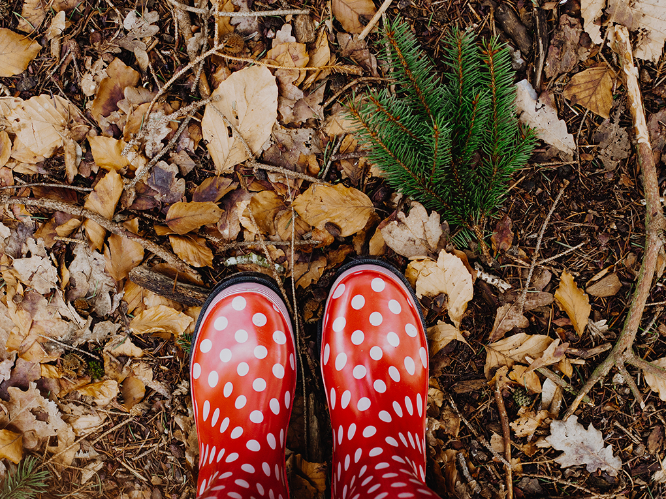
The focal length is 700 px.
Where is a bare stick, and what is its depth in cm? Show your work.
Position in the image: (651, 222)
Edges: (626, 29), (637, 394)
Apparent span = √((637 - 626)² + (394 - 29)²) = 365 px
True span ≈ 33.2 cm
Distance from the camera = focal length × true span / apparent span = 700 × 33.2 / 365 = 63.7 cm
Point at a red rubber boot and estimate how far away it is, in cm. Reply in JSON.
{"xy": [238, 452], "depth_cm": 60.7}
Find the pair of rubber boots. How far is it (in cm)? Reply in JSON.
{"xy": [261, 424], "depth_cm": 63.3}
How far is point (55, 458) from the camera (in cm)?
64.7
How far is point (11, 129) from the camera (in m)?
0.641
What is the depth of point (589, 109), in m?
0.634
